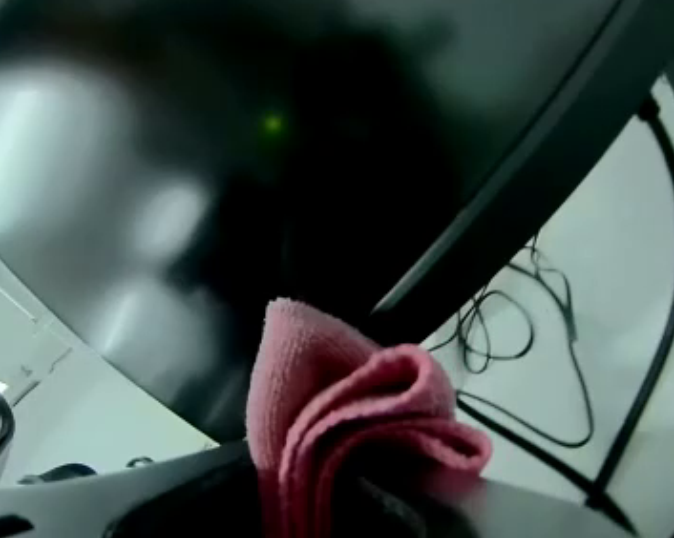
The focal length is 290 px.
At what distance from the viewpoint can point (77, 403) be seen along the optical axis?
2.809m

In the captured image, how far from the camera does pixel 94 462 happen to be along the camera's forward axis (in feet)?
8.044

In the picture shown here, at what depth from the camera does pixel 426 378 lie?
0.086 m

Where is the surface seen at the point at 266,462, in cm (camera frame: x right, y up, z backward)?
(-2.1, -6.1, -7.7)

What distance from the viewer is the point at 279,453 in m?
0.080

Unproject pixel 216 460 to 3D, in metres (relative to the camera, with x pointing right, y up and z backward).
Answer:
(-0.034, -0.056, -0.069)

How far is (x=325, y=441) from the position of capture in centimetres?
8.2

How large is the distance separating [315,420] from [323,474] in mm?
18

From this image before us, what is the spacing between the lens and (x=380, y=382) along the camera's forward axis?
92mm

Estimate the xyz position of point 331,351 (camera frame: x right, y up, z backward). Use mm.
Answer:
(-2, -28, -97)

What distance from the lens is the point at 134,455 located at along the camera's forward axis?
8.848ft

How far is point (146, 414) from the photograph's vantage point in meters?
3.075

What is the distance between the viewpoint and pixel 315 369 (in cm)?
9.4
